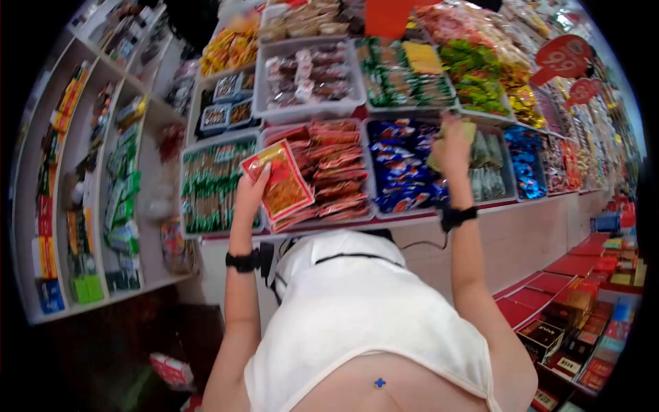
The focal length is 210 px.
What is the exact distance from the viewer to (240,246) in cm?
36.1

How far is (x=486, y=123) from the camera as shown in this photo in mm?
565

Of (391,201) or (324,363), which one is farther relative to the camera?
(391,201)

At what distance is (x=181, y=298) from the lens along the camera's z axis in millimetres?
1146

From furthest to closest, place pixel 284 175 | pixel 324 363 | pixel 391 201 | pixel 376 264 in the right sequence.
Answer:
1. pixel 391 201
2. pixel 284 175
3. pixel 376 264
4. pixel 324 363

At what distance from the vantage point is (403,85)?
0.487 meters

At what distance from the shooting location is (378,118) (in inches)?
22.21

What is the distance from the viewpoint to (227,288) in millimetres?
351

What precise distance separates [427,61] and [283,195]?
1.953 feet

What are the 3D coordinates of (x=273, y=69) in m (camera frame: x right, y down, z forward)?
(-0.176, -0.433, 0.521)

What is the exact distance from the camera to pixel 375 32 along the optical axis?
79.2 cm

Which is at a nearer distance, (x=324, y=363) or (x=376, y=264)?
(x=324, y=363)

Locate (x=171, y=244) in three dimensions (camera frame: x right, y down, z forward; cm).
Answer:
(-106.4, 21.8, 110.8)

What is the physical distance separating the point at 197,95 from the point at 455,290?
3.117ft

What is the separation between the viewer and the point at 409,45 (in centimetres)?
49.2

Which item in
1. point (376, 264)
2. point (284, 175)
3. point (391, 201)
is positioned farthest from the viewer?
point (391, 201)

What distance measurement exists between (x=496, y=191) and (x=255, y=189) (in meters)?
0.820

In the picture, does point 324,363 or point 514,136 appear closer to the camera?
point 324,363

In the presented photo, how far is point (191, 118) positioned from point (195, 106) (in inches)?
1.98

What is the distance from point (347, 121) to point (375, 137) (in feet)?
0.301

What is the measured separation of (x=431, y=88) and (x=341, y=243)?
50.6 cm

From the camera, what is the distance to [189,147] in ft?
1.812

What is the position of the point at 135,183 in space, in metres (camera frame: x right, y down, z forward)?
(-0.913, -0.129, 0.665)
